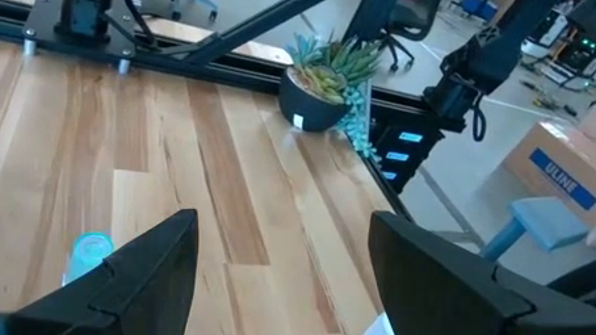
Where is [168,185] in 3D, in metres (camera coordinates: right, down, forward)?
(-0.120, 0.017, 0.385)

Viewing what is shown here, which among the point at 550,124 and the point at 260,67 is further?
the point at 550,124

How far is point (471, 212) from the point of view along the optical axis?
92.18 inches

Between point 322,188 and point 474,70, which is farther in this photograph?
point 474,70

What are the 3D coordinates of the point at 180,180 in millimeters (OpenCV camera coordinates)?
(-112, 12, 396)

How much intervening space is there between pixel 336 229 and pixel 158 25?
42.8 cm

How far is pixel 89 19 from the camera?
0.47m

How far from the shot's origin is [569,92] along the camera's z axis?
18.263 feet

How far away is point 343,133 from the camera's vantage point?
0.61 metres

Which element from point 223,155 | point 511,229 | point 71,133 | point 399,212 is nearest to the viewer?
point 71,133

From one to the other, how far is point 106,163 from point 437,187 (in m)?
2.25

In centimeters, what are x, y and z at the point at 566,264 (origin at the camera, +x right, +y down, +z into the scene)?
(134.4, 48.8, 229.0)

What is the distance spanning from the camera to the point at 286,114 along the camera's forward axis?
1.844ft

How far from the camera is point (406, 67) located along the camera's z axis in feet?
11.91

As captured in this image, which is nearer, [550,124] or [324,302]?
[324,302]

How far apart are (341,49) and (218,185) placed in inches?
10.21

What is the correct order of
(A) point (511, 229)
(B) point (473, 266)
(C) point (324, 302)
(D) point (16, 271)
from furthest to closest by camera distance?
(A) point (511, 229), (C) point (324, 302), (D) point (16, 271), (B) point (473, 266)

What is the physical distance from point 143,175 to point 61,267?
0.12 m

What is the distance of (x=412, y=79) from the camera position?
3.45 m

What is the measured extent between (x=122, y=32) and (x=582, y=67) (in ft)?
19.95

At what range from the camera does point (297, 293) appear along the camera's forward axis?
1.150 ft

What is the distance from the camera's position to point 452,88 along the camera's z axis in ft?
2.44

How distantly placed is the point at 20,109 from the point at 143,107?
0.411 ft
